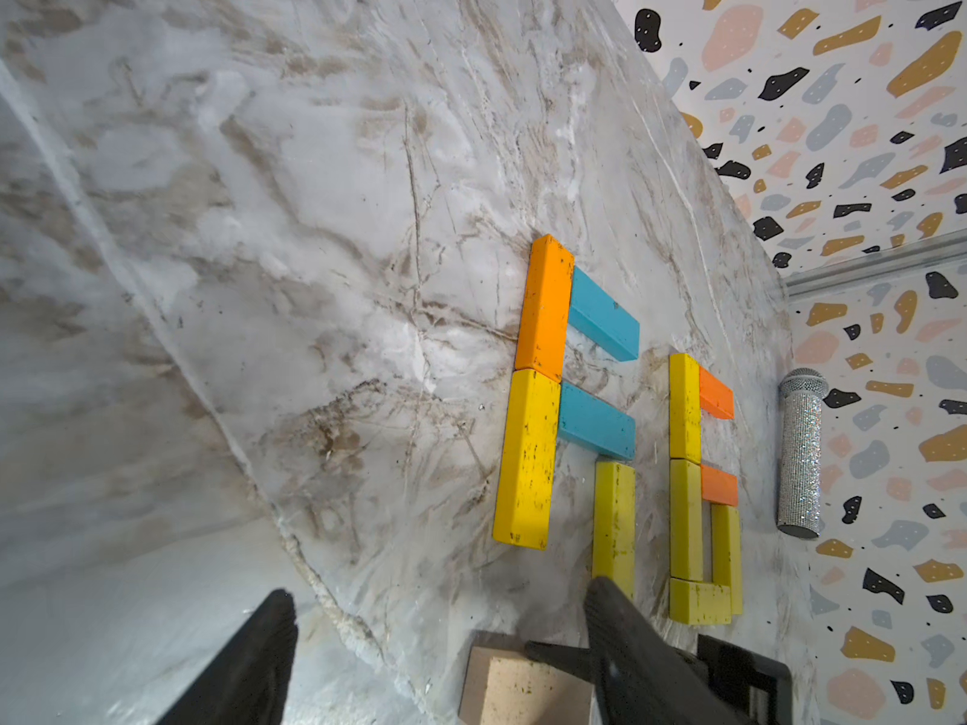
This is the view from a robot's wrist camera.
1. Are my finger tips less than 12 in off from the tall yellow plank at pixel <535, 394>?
yep
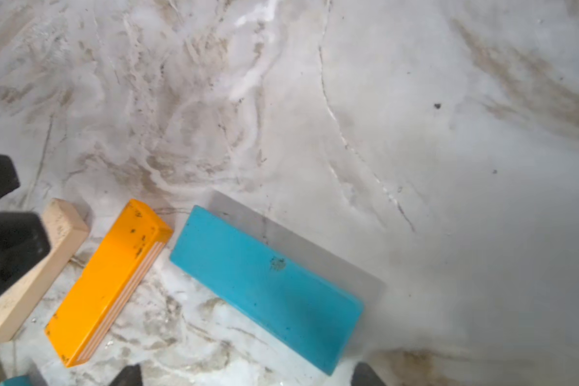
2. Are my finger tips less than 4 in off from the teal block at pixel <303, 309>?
yep
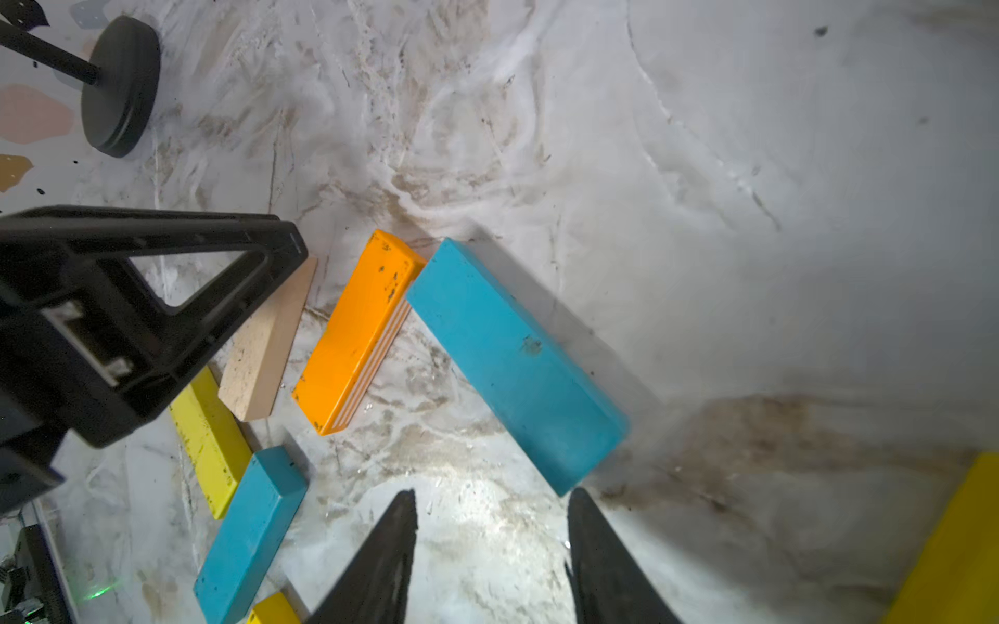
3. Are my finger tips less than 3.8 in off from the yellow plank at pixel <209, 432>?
nope
